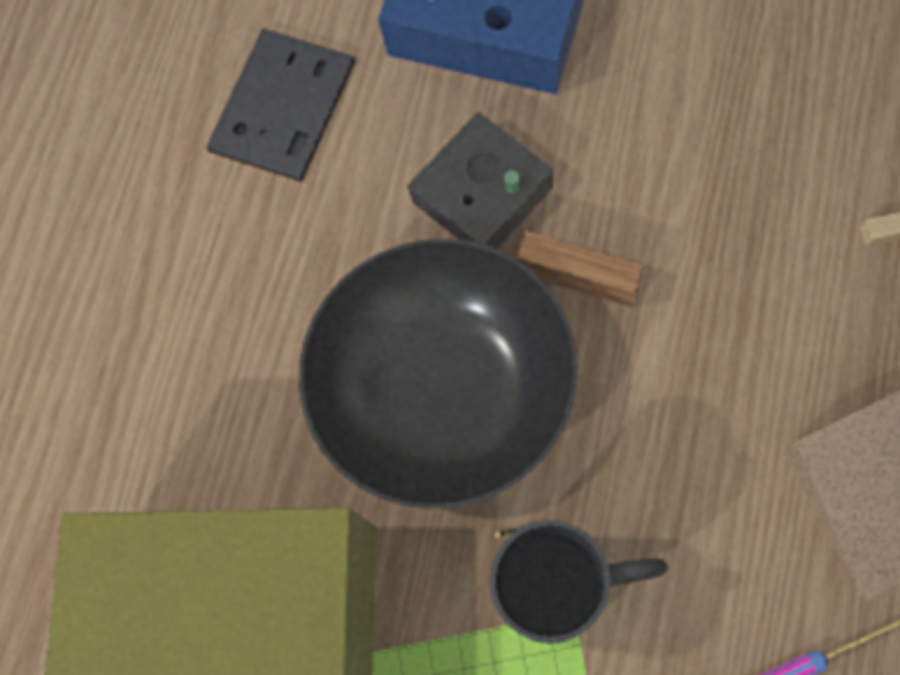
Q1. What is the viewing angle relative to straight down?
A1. 18°

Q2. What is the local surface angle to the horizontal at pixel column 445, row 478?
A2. 44°

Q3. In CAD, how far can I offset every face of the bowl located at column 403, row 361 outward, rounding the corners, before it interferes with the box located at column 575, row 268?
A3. 1.2cm

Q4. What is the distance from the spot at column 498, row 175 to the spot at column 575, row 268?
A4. 8.5cm

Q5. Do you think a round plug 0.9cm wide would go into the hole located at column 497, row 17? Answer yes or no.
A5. yes

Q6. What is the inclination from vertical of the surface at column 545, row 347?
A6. 40°

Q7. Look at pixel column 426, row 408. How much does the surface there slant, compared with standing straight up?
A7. 90°

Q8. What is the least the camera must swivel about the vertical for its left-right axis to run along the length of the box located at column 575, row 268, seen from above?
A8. 19°

